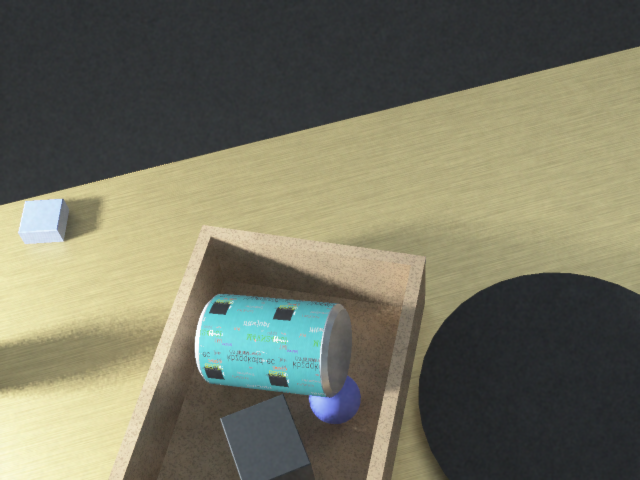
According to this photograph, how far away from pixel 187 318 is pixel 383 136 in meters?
0.307

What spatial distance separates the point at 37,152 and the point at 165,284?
3.646ft

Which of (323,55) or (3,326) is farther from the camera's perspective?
(323,55)

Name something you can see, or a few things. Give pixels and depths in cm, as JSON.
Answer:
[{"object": "can", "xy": [274, 344], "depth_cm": 68.5}]

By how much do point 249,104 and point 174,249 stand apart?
1.042 meters

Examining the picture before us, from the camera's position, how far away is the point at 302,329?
68.3 cm

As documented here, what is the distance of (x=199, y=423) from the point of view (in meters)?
0.768

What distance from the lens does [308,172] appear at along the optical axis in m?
0.921

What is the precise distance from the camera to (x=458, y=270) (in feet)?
2.747

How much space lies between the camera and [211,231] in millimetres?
795

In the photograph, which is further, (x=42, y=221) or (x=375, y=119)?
(x=375, y=119)

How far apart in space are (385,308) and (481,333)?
0.090 metres

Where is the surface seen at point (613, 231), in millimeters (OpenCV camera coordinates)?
(277, -8, 847)

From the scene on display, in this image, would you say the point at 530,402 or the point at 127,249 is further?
the point at 127,249

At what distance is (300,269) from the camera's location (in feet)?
2.633

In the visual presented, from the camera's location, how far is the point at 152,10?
6.826 ft

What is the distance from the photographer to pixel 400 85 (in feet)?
6.147

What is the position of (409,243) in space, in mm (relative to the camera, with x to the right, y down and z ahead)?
(86, 3, 860)
